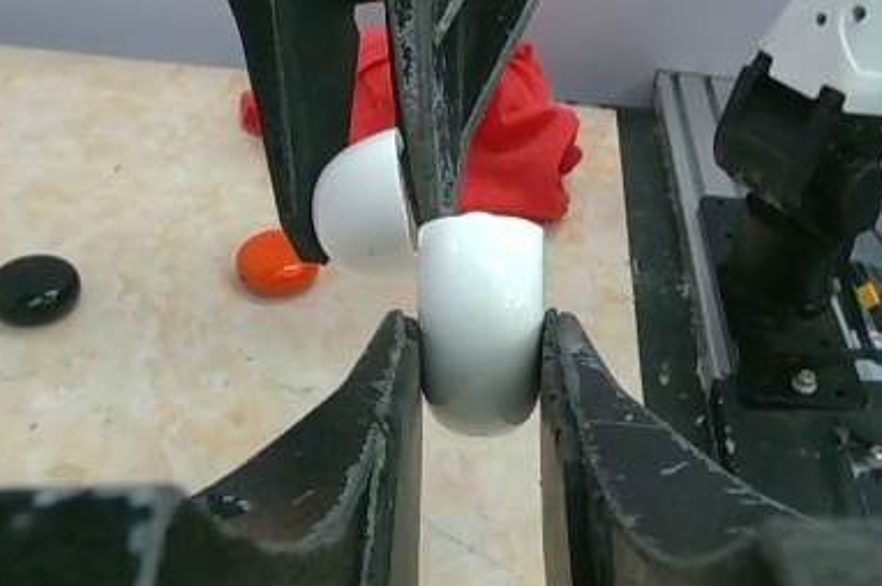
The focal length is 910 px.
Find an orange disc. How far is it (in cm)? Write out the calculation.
Location: (271, 271)
Edge pixels: (244, 242), (298, 292)
Size in the image = sqrt((298 - 244)**2 + (292 - 242)**2) = 74 px
Real size ~ 4.4 cm
Distance from the camera = focal length * real size / size in the image = 910 * 4.4 / 74 = 54.1 cm
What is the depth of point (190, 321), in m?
0.509
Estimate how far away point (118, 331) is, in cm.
49.9
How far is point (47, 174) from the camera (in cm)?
61.7
